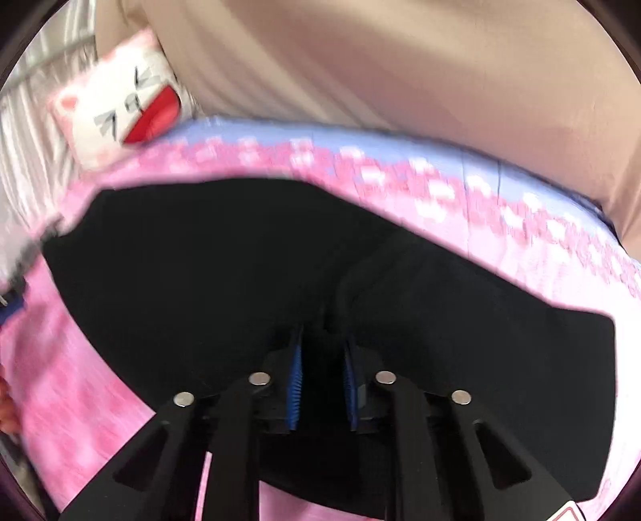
**Locate the pants with one point.**
(248,261)

